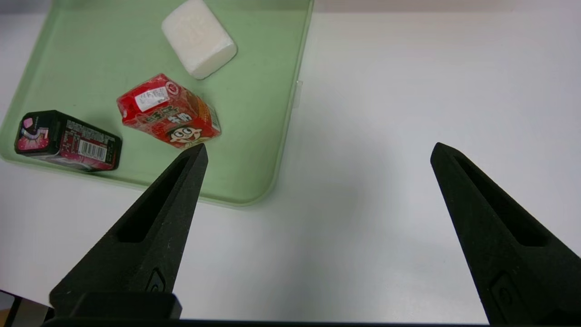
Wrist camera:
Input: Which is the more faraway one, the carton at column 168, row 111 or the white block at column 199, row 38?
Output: The white block is farther.
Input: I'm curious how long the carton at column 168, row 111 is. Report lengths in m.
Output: Somewhere around 0.088 m.
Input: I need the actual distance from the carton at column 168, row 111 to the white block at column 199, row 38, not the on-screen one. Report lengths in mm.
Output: About 120 mm apart.
